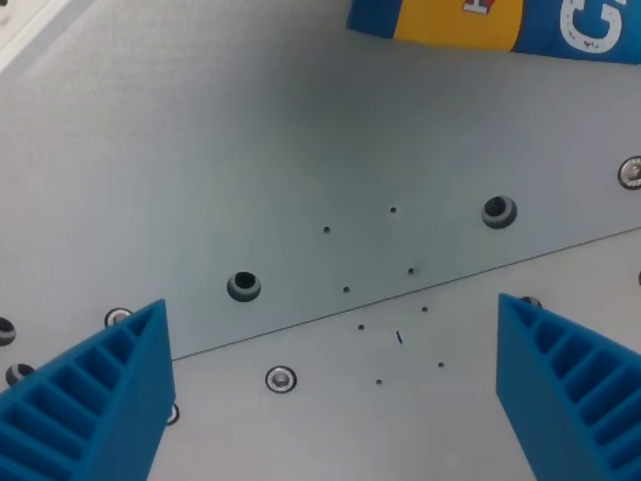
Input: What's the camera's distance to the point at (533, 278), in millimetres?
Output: Roughly 436 mm.
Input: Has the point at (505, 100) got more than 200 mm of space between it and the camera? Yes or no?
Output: Yes.
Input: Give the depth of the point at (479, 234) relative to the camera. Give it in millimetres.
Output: Roughly 427 mm.
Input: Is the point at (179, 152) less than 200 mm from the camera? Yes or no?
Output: No.
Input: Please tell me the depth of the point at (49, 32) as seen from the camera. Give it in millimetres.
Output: Roughly 368 mm.
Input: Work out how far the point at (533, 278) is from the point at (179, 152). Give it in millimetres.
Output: Roughly 195 mm.
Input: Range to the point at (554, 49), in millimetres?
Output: Roughly 366 mm.
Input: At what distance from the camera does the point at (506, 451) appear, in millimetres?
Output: Roughly 473 mm.
